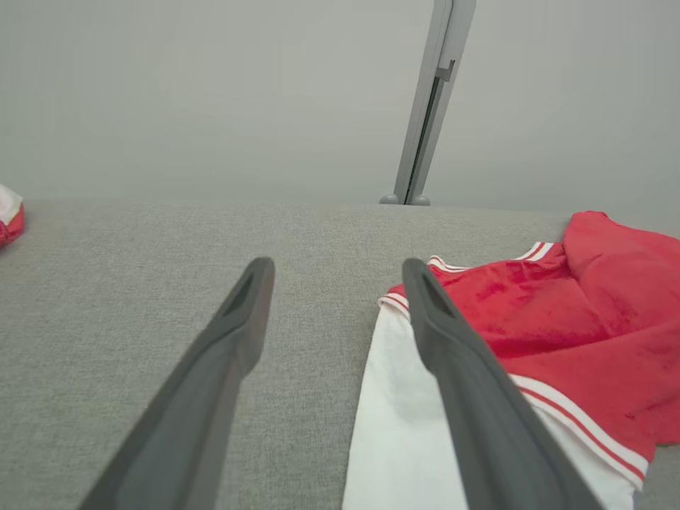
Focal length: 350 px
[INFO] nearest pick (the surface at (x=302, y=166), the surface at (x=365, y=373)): the surface at (x=365, y=373)
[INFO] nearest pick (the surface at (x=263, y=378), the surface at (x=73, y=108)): the surface at (x=263, y=378)
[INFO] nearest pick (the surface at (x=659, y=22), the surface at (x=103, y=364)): the surface at (x=103, y=364)
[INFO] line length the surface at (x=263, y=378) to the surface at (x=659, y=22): 88.4 cm
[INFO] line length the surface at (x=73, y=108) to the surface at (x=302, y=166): 39.2 cm
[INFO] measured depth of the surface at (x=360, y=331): 23.6 cm
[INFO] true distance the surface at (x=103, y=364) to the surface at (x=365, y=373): 15.0 cm
